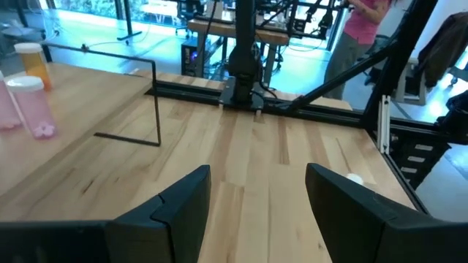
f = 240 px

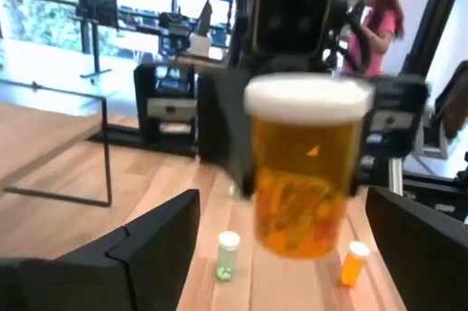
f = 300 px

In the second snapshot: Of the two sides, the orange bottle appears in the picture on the right.
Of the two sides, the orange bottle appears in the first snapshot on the left.
